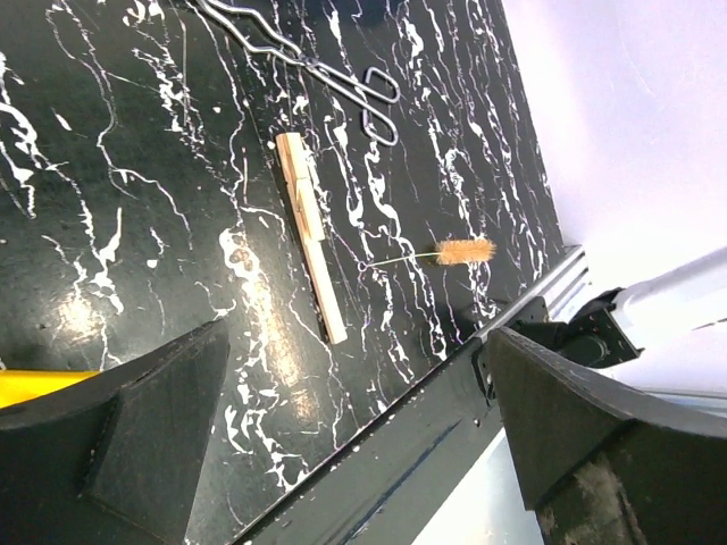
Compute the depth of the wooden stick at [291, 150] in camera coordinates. 0.351 metres
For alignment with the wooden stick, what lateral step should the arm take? Left: 0.058 metres
